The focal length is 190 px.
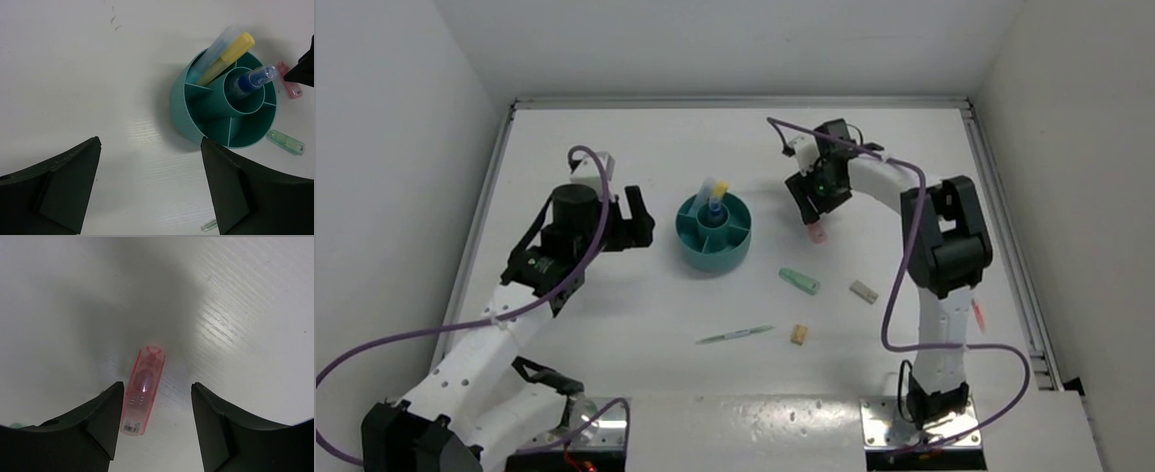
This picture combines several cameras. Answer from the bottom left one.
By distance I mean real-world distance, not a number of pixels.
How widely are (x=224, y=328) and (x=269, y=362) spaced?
0.161 ft

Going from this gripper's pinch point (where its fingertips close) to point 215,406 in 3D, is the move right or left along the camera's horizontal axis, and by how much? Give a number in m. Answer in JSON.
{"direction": "right", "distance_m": 0.029}

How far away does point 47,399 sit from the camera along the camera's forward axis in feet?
0.554

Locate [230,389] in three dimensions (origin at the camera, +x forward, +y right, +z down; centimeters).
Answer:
(16.4, 6.0, 2.7)

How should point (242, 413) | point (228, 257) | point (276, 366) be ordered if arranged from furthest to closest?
point (276, 366)
point (228, 257)
point (242, 413)

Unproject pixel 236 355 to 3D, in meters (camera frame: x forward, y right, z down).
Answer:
(0.152, 0.060, -0.001)

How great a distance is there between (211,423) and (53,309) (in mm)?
129

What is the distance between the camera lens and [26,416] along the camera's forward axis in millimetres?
176

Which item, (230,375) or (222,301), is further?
(230,375)

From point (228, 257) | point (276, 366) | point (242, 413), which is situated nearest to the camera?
point (242, 413)

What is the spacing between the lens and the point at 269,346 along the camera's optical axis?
14.9 centimetres

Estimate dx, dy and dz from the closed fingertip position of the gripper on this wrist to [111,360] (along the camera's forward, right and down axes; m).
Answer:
(0.005, -0.037, -0.019)

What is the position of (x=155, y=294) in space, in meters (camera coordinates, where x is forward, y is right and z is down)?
(0.134, -0.003, -0.044)

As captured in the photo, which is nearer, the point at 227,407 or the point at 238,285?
the point at 227,407

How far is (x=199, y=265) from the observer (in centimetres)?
12.6

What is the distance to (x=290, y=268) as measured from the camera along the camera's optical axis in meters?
0.127

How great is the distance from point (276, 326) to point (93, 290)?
0.443 ft

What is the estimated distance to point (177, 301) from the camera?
0.445 ft

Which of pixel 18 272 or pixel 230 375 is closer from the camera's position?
pixel 18 272

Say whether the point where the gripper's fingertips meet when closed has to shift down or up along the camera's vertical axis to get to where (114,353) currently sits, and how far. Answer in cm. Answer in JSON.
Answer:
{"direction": "up", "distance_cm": 2.4}

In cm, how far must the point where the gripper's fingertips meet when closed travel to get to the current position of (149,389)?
0.8

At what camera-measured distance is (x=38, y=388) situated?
16.4cm

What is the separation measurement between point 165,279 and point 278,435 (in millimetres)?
113

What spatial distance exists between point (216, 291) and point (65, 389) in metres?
0.144

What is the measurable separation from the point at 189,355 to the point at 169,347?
0.057ft

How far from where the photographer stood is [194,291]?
0.133m

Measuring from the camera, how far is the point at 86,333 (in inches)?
5.70
